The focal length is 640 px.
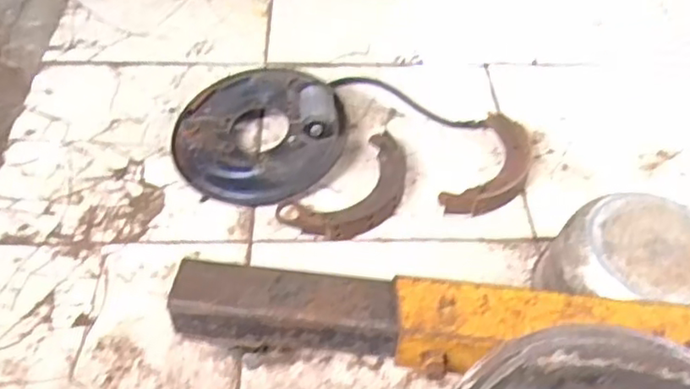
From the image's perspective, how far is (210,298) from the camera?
64.8 centimetres

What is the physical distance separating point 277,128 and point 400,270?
1.035 ft

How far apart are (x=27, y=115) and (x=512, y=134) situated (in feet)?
2.533

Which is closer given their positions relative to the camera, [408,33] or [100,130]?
[100,130]

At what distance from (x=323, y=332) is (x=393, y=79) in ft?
1.914

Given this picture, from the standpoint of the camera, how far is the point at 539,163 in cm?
100.6

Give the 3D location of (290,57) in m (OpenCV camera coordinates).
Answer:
(-0.098, -0.246, 1.162)

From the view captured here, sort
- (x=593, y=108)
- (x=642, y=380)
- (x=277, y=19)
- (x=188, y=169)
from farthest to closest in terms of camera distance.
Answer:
1. (x=277, y=19)
2. (x=593, y=108)
3. (x=188, y=169)
4. (x=642, y=380)

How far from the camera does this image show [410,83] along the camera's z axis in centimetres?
110.9

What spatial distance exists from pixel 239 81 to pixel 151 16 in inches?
12.22

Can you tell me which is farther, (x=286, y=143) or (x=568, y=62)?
(x=568, y=62)

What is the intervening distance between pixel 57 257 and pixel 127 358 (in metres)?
0.196

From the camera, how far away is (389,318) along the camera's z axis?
2.088ft

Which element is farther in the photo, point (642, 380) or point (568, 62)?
point (568, 62)

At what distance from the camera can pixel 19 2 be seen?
4.062 ft

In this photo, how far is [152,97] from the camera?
3.524 feet

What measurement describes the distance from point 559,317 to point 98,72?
0.854 meters

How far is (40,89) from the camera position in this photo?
1.071 metres

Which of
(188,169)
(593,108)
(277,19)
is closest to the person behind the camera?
(188,169)

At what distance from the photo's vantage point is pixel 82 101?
1.059 metres

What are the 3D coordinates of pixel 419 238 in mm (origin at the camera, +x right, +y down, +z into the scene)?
(106, 63, 909)

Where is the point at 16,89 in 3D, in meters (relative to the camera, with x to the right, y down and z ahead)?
(-0.542, -0.174, 1.063)

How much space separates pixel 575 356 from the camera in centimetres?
43.8
